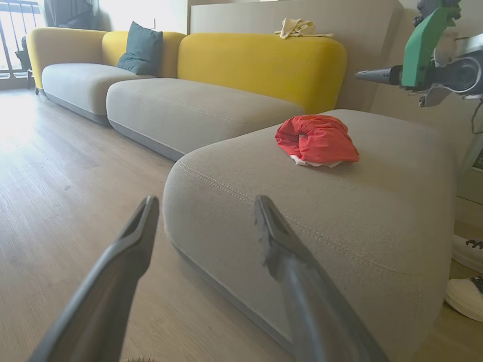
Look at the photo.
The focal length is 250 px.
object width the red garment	16 cm
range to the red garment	51 cm
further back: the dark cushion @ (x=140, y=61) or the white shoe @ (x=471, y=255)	The dark cushion
